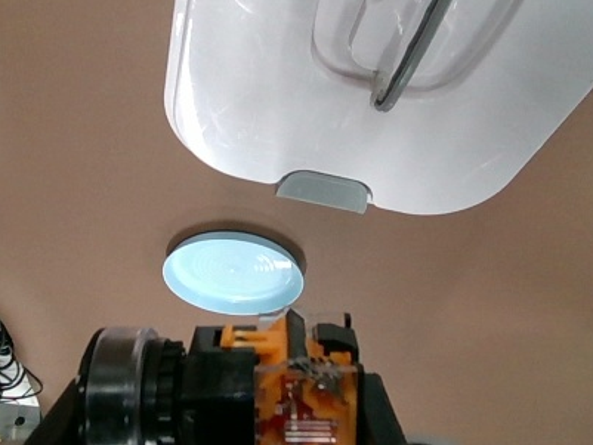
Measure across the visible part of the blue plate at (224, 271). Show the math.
Real size ≈ 18.1 cm
Edges: (163, 273), (300, 273)
Size in pixels = 300 - 163 = 137 px
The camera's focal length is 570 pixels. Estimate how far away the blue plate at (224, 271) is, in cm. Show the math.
Depth = focal length * real size / size in pixels = 570 * 18.1 / 137 = 75.3 cm
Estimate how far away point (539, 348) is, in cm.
87.2
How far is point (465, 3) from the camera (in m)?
0.29
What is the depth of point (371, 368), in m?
0.97
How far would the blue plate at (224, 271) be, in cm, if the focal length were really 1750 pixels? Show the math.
Depth = focal length * real size / size in pixels = 1750 * 18.1 / 137 = 231.2 cm
